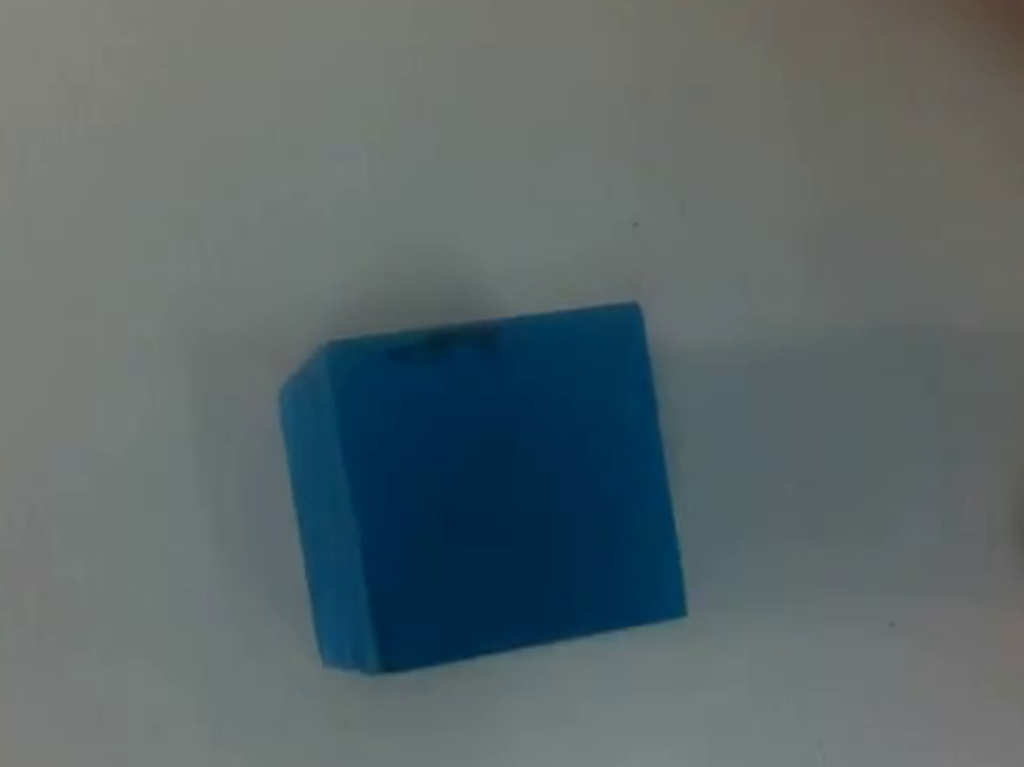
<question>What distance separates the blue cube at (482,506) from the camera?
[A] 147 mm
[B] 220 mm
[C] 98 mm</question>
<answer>B</answer>
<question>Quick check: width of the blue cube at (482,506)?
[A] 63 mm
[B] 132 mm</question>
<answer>A</answer>
